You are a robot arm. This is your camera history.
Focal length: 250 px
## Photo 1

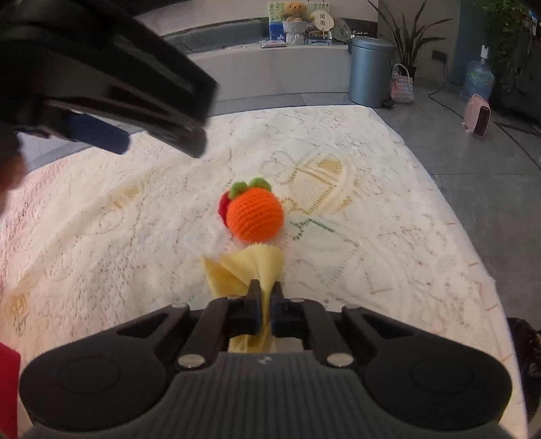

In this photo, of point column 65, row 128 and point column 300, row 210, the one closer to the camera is point column 65, row 128.
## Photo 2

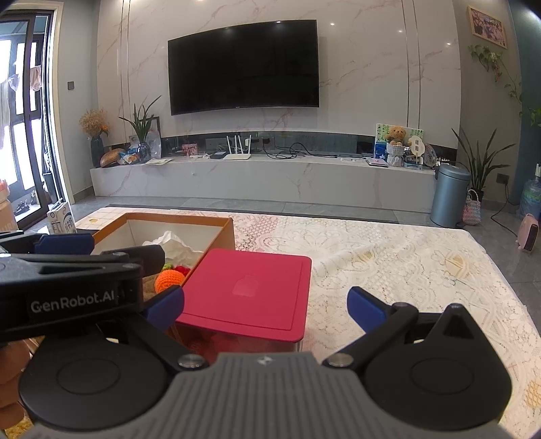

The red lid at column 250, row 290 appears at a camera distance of 0.217 m.
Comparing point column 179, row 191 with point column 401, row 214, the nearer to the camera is point column 401, row 214.
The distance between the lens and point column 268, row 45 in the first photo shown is 1.159 m.
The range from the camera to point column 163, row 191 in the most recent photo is 1.985 m.
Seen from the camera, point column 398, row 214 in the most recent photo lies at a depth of 1.556 m.
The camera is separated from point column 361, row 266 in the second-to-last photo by 0.172 m.
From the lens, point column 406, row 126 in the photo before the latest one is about 1.059 m away.
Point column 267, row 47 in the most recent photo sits 1.455 m from the camera.
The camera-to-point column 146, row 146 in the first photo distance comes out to 0.311 m.
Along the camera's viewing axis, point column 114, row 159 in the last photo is 2.017 m out.
